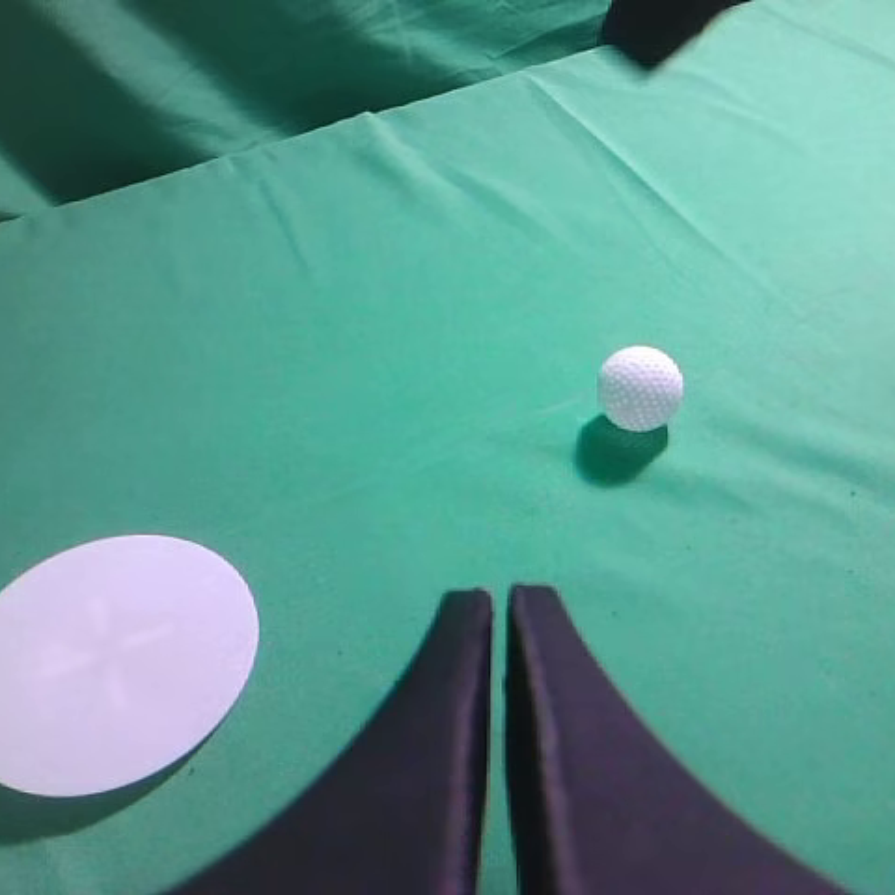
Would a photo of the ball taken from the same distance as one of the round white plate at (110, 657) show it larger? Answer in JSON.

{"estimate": "no"}

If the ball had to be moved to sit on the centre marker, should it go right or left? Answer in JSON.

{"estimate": "left"}

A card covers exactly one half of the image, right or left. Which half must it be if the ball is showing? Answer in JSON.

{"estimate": "left"}

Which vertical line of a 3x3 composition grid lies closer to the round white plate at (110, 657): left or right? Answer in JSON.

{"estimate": "left"}

